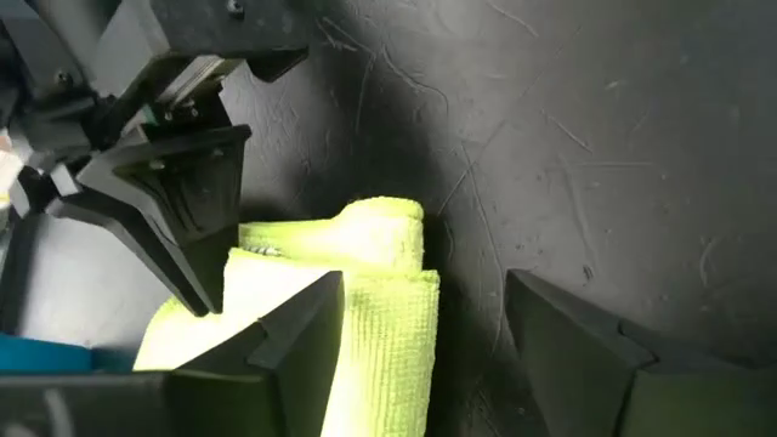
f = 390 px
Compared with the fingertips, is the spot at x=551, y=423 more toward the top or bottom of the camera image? The spot at x=551, y=423 is closer to the bottom edge than the fingertips.
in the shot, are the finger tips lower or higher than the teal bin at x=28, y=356 The finger tips are higher in the shot.
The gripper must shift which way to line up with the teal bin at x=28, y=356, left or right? Pretty sure it's left.
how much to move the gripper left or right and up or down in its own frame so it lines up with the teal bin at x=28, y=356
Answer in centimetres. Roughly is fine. Move 23 centimetres left and 10 centimetres down.
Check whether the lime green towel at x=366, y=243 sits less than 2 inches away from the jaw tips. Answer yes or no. Yes.
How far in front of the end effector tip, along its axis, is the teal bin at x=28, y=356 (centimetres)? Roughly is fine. Close to 9 centimetres.
